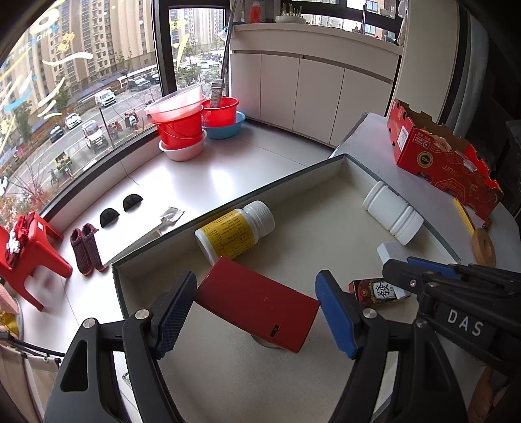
So in this shot, is the white jar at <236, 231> right or left of the red cardboard box at <415, 147>?
Options: left | right
-> left
For reaching the white jar, does the red cardboard box at <415, 147> go up or down in the picture?
Options: down | up
-> down
Hey, quick question: would the white jar be narrow enough for the gripper if the fingers open to 2 in?
Options: Yes | No
-> Yes
